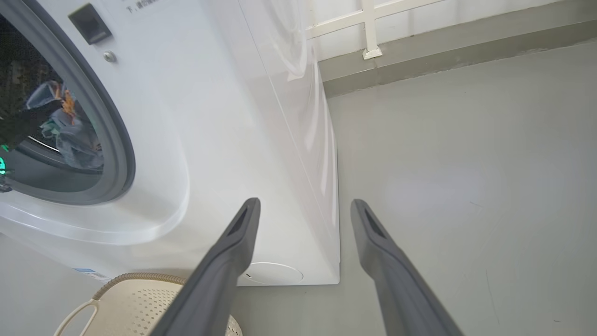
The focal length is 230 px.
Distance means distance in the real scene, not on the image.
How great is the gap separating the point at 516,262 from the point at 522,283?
3.4 centimetres

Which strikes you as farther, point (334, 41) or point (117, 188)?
point (334, 41)

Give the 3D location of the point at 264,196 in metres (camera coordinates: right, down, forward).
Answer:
(-0.035, 0.030, 0.240)

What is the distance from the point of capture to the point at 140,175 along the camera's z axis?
266 millimetres

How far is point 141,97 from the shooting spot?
0.192m

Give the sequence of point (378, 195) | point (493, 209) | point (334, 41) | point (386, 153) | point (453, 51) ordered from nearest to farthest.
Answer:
point (493, 209)
point (378, 195)
point (386, 153)
point (453, 51)
point (334, 41)

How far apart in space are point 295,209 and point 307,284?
0.218 m

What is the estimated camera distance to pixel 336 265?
382 millimetres

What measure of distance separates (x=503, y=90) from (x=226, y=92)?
833mm

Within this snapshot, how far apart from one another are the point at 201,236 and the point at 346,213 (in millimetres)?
324

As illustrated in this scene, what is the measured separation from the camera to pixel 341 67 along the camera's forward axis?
3.106ft

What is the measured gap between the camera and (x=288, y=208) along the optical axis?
0.251 m

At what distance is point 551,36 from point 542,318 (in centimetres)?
92.6

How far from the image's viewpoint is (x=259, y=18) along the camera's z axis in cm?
20.0

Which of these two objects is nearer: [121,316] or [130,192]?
[130,192]

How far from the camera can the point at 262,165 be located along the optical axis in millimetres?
210

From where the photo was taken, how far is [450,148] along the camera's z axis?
1.842 feet

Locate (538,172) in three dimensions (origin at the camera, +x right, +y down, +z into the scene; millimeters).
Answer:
(479, 10, 440)

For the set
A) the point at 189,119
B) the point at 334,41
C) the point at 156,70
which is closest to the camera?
the point at 156,70

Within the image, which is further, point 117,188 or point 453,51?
point 453,51

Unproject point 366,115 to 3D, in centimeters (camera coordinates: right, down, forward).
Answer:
(23.1, -17.7, 78.3)

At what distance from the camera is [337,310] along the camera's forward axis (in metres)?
0.388

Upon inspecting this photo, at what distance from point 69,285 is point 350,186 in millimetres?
863
